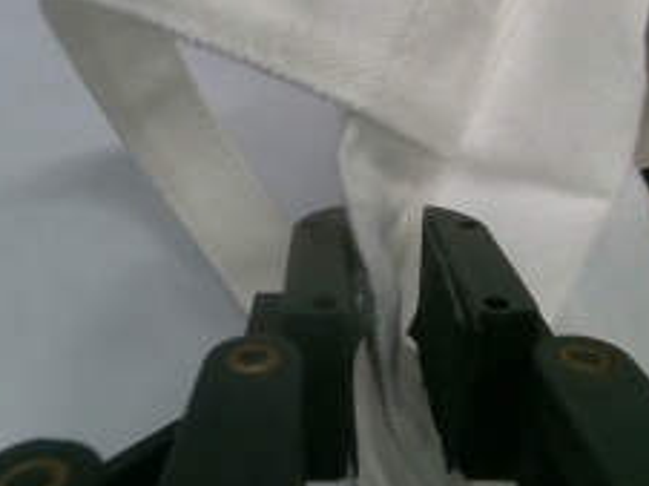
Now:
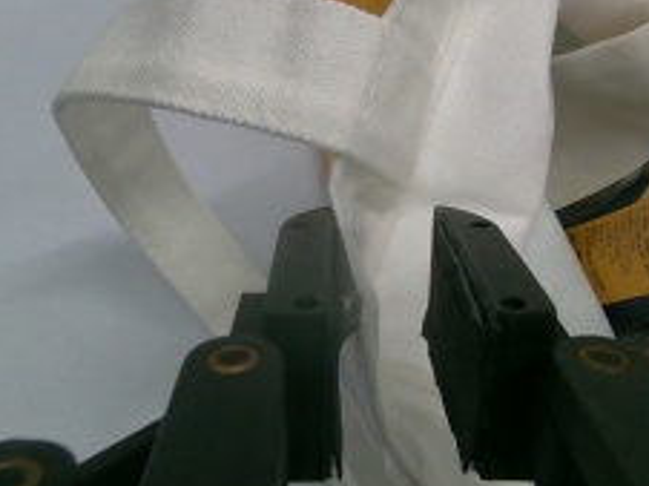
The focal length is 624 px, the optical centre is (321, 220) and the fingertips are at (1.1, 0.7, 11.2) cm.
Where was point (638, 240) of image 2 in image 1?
out of view
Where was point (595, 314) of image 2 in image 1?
out of view
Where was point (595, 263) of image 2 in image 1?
out of view
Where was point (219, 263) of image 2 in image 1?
[247, 217]
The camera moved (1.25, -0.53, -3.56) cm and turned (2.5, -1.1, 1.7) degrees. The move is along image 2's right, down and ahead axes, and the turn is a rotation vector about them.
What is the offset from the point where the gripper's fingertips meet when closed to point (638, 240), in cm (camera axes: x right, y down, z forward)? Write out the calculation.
Same point in image 1: out of view, so can't triangulate
Depth by eye ≈ 16.4 cm
Right of the camera = (x - centre x) * depth / focal length = (638 - 321) * 16.4 / 624 = 8.3 cm
Down from the camera = (y - centre y) * depth / focal length = (240 - 220) * 16.4 / 624 = 0.5 cm
From the fingertips = (right, down, depth) - fingertips = (8.3, 0.5, 16.4) - (1.1, 0.7, 11.2) = (7.2, -0.2, 5.2) cm
Would closing now pinch that exact spot? no
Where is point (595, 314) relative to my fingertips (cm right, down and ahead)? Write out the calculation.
Same point in image 1: out of view, so can't triangulate
Depth by eye ≈ 17.2 cm
Right of the camera = (x - centre x) * depth / focal length = (595 - 321) * 17.2 / 624 = 7.6 cm
Down from the camera = (y - centre y) * depth / focal length = (314 - 220) * 17.2 / 624 = 2.6 cm
From the fingertips = (right, down, depth) - fingertips = (7.6, 2.6, 17.2) - (1.1, 0.7, 11.2) = (6.5, 1.9, 6.0) cm
Would closing now pinch that exact spot? no
